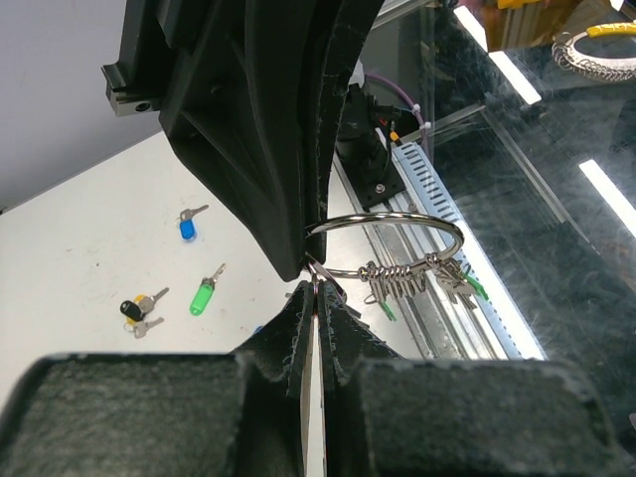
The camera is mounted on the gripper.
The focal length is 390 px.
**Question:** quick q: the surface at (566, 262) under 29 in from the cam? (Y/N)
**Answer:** Y

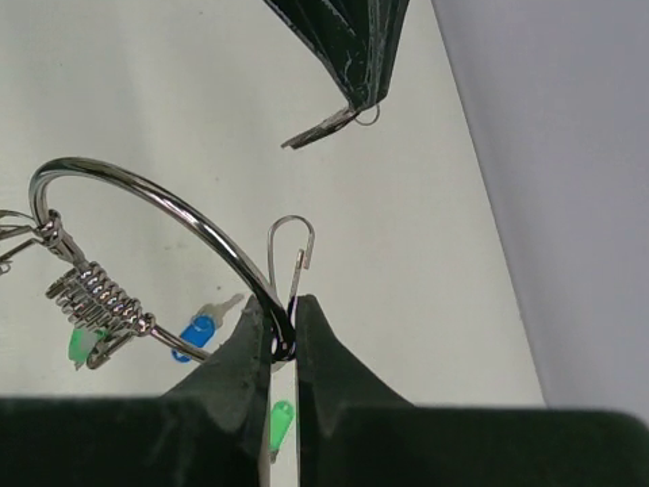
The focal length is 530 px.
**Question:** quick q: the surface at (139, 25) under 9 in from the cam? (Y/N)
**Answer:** N

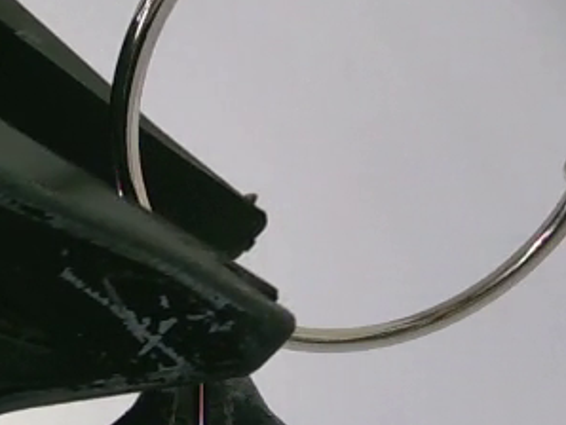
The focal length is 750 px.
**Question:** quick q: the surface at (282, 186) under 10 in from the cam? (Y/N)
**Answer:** N

